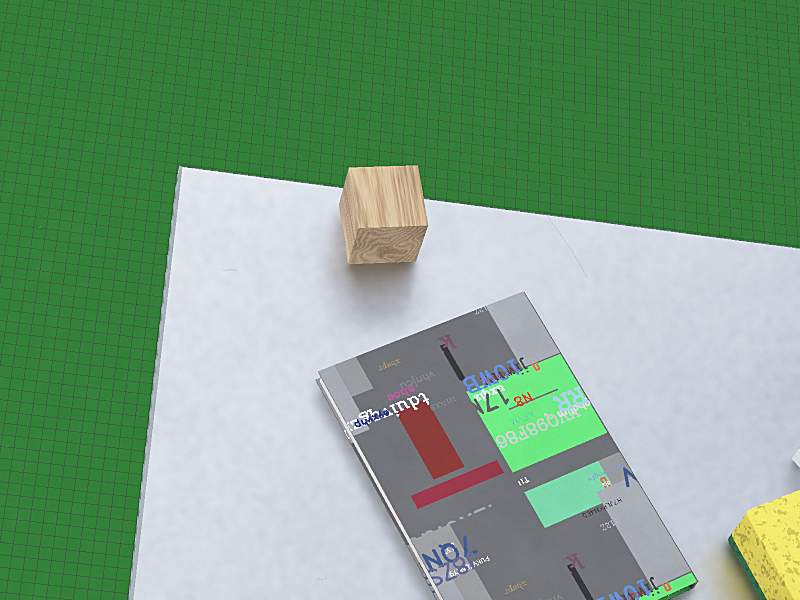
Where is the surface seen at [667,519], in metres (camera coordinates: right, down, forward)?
(0.146, 0.120, 1.266)

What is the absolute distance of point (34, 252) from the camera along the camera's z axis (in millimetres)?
2349

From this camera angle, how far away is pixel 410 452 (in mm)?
1248

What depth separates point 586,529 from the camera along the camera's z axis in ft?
4.08

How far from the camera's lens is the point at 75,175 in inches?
94.59

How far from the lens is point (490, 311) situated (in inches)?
51.18

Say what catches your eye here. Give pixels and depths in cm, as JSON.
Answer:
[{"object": "book", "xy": [501, 465], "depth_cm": 125.3}]

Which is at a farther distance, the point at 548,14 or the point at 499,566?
the point at 548,14

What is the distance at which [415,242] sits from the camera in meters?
1.30

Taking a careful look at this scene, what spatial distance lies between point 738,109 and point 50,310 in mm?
807

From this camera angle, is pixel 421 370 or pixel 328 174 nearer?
pixel 421 370

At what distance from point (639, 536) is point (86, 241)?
1.22 m

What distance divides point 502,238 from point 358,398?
144mm

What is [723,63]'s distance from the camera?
8.593ft

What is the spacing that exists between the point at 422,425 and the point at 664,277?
0.604ft

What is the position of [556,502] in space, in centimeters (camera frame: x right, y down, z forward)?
(8.4, 10.9, 124.7)

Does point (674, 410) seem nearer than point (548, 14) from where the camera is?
Yes

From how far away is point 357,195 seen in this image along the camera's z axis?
1289 mm
